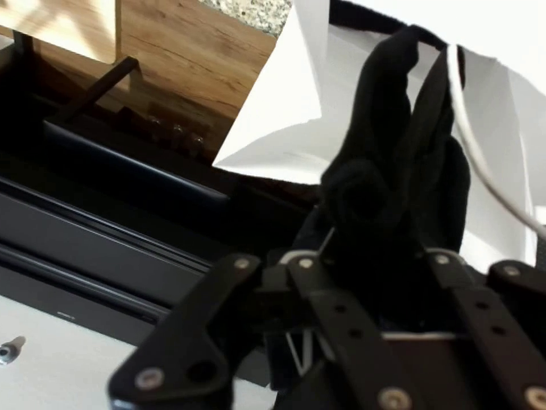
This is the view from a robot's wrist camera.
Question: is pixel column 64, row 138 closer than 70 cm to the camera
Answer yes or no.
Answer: No.

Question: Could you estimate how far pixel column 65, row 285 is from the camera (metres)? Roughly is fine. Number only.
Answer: 1.28

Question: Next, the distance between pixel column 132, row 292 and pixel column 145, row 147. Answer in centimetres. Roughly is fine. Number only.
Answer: 45

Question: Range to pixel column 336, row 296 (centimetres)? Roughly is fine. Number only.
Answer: 10

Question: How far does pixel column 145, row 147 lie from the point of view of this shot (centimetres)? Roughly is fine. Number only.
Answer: 133

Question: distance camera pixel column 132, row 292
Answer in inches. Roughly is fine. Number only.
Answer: 49

